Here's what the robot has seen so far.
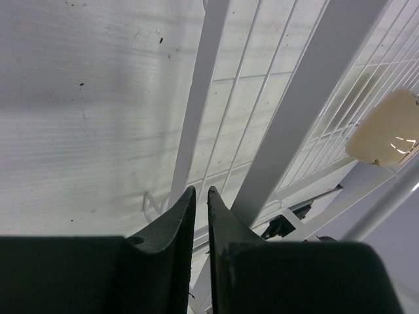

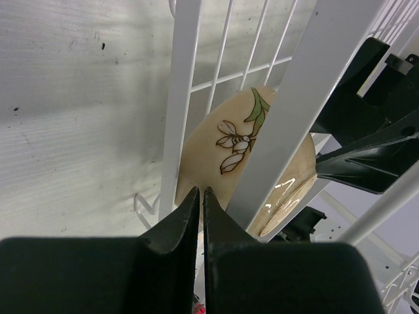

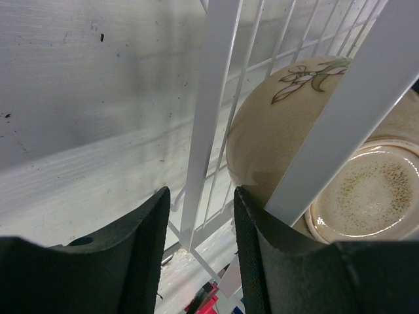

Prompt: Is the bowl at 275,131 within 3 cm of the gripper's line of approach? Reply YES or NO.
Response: NO.

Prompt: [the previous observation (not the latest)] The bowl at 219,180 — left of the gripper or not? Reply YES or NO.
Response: NO.

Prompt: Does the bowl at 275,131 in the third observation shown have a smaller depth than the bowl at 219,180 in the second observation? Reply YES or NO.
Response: YES.

